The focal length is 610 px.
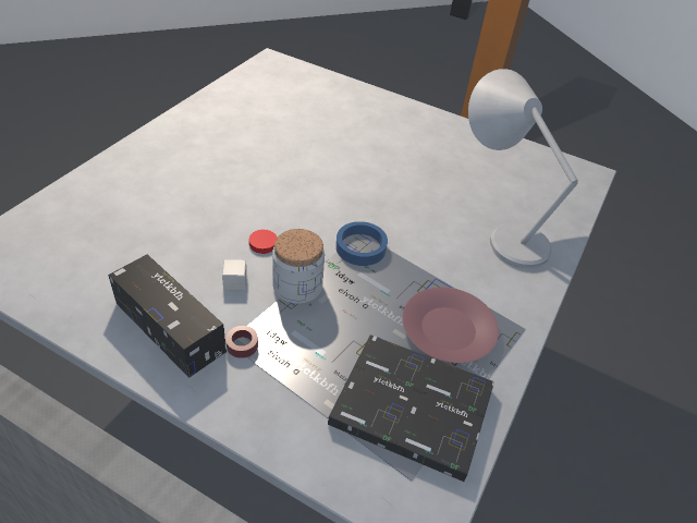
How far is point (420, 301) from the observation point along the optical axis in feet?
3.44

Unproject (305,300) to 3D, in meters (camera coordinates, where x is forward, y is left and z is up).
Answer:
(1.032, 0.073, -0.065)

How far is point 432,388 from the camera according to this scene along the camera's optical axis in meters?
0.92

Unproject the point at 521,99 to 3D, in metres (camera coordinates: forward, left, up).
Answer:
(1.060, -0.300, 0.281)

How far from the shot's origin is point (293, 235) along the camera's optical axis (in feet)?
3.31

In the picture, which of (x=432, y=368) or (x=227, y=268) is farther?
(x=227, y=268)

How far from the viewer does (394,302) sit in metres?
1.06

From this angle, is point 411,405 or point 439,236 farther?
point 439,236

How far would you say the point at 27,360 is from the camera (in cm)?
183.2

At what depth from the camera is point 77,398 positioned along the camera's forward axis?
5.759 ft

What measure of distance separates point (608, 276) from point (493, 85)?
4.743 ft

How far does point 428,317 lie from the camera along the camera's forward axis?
103.7 centimetres

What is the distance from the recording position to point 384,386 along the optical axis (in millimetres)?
910

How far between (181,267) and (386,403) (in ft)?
1.46

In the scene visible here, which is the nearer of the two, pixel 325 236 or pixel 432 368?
pixel 432 368

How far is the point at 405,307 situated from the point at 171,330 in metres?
0.38

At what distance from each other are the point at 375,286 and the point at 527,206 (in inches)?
16.45
